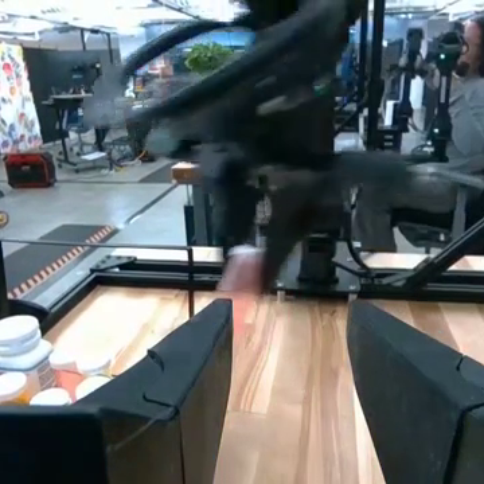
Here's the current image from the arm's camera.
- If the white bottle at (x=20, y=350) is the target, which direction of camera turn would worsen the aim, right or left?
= right
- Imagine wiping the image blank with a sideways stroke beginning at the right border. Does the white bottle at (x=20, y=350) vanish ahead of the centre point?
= no
